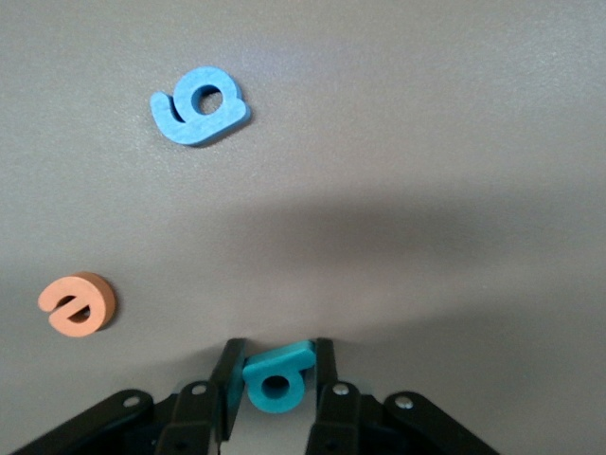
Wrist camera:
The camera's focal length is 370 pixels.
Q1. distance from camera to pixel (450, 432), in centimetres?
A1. 9.7 cm

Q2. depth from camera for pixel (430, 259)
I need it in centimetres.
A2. 15.1 cm

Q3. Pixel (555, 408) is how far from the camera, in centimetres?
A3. 16.1 cm

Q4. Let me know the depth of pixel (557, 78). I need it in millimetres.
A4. 141 mm

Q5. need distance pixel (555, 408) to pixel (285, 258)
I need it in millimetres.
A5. 137 mm

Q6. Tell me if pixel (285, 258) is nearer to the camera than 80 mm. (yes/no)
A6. No

